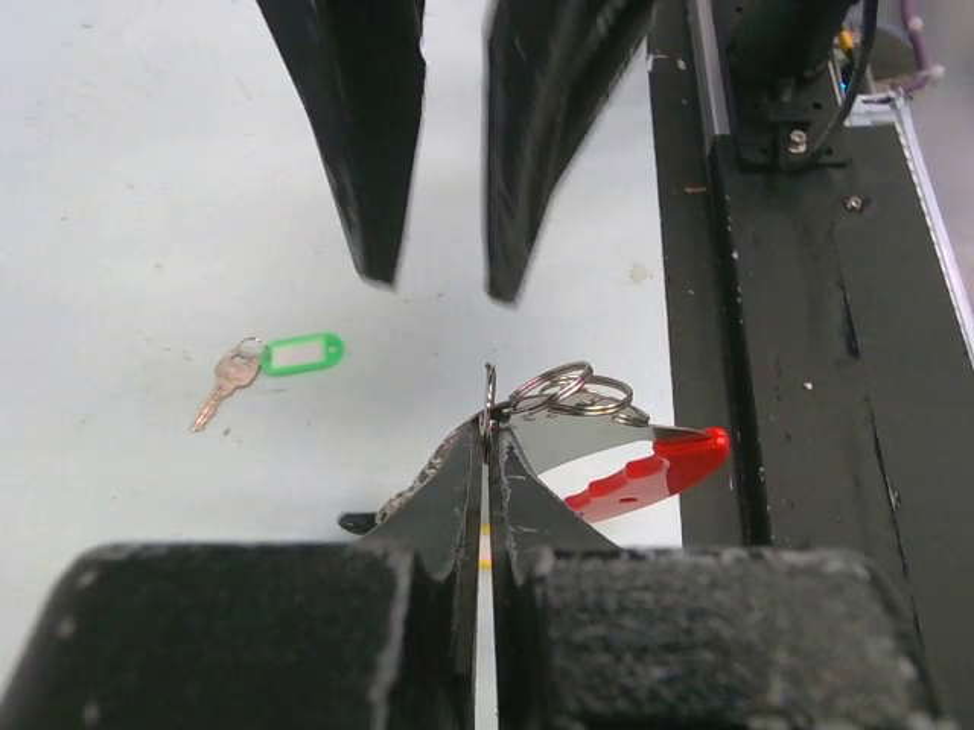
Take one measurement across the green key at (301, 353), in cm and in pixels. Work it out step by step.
Real size ≈ 4.9 cm
Endpoints: (260, 361), (342, 347)
Size in the image = √((342 - 260)² + (361 - 347)²) = 83 px
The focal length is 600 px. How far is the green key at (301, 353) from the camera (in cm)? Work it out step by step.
Distance from the camera = focal length · real size / size in the image = 600 · 4.9 / 83 = 35.4 cm
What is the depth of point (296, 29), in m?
0.11
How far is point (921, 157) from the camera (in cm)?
38.2
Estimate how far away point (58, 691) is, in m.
0.03
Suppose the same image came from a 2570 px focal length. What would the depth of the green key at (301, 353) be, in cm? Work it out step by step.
Distance from the camera = focal length · real size / size in the image = 2570 · 4.9 / 83 = 151.7 cm
